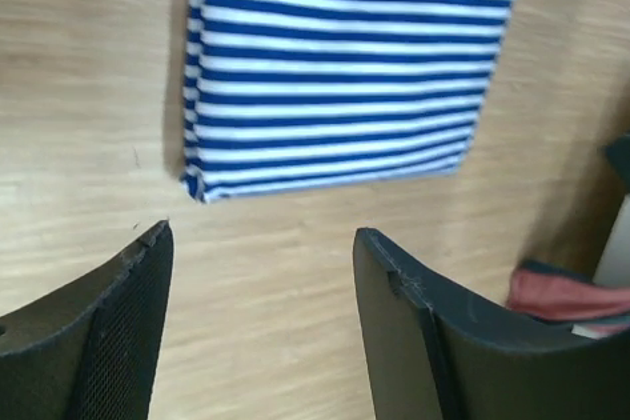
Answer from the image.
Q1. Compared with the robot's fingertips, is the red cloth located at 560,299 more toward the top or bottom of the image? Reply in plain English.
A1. The red cloth located at 560,299 is closer to the bottom edge than the robot's fingertips.

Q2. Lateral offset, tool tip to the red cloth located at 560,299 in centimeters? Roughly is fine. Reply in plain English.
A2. I'd say 23 cm to the right.

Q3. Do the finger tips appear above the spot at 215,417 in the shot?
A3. Yes.

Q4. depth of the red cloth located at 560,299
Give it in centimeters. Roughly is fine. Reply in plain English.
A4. 42 cm from the camera.

